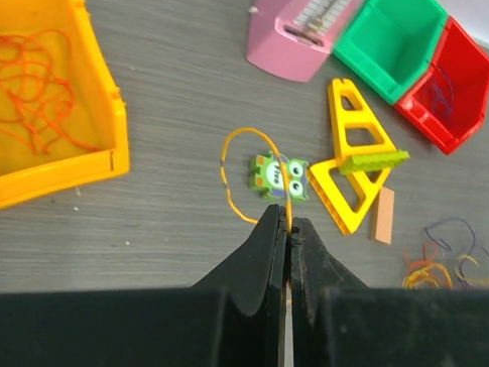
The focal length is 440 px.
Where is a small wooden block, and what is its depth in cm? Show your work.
Location: (381, 226)
Endpoints: (381, 241), (385, 187)
Size in pixels = √((385 - 381)² + (241 - 187)²) = 54 px
True size ≈ 7.3 cm
Distance = focal length · true size / size in pixels = 440 · 7.3 / 54 = 59.5 cm
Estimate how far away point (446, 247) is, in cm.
63.6
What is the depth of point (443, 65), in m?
0.732
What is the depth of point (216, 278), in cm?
8.6
